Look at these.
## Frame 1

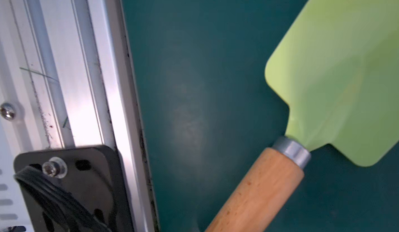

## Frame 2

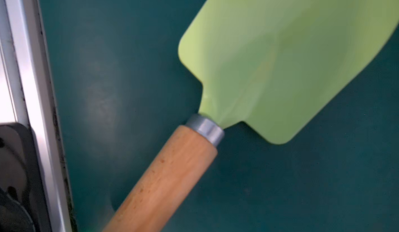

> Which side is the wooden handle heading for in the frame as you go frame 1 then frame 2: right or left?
left
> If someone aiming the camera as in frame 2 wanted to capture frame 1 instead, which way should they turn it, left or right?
left
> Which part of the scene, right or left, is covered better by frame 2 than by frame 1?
right
